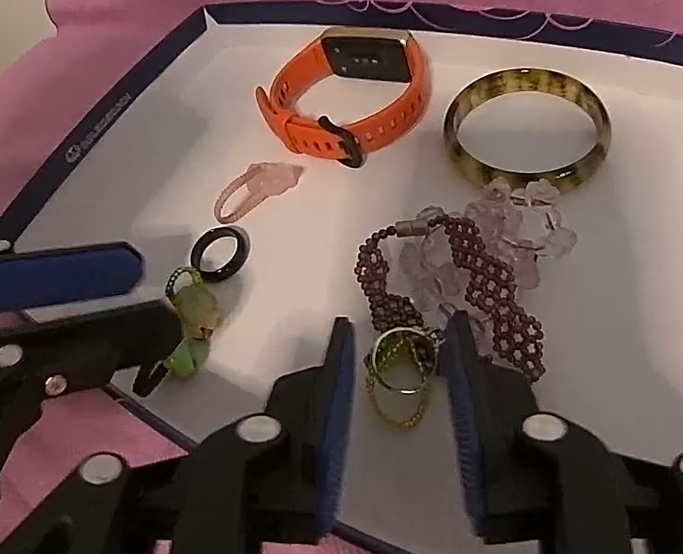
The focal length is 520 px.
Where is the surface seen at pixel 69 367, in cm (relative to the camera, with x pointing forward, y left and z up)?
(11.1, 6.5, -2.3)

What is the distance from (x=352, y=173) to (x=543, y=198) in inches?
2.95

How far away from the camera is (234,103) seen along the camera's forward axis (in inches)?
9.24

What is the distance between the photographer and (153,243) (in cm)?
19.9

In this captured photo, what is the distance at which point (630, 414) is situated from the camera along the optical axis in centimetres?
11.9

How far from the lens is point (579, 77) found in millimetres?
177

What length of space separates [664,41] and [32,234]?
0.274 m

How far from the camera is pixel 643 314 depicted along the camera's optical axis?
5.13 inches

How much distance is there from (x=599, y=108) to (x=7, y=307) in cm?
21.2

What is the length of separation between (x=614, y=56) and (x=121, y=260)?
19.1 centimetres

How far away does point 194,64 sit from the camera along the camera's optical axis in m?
0.258

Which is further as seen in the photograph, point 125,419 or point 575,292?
point 125,419

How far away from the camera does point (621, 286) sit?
137 mm

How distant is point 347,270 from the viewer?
168 millimetres

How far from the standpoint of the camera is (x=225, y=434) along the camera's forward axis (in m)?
0.082

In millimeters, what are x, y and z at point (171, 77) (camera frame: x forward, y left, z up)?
(250, 92, 102)

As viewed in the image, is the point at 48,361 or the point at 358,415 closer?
the point at 48,361

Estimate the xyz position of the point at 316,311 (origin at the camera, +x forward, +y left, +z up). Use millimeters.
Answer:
(164, 8, -11)

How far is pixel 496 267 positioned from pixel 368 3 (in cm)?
14.0

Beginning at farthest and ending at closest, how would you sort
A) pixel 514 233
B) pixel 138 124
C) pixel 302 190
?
pixel 138 124
pixel 302 190
pixel 514 233

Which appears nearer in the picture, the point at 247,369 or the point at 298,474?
the point at 298,474

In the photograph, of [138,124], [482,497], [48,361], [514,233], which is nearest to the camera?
[482,497]

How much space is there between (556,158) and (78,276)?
165 millimetres
